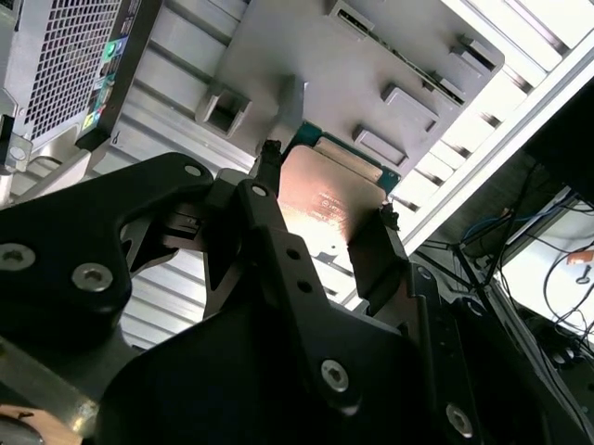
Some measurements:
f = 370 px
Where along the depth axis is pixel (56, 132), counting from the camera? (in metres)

0.275 m

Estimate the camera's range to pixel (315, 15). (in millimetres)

312 mm

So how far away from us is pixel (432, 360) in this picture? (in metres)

0.077 m

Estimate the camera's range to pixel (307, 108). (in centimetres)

35.5 cm

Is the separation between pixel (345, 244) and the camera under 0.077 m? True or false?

False

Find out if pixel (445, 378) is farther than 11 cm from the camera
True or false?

False

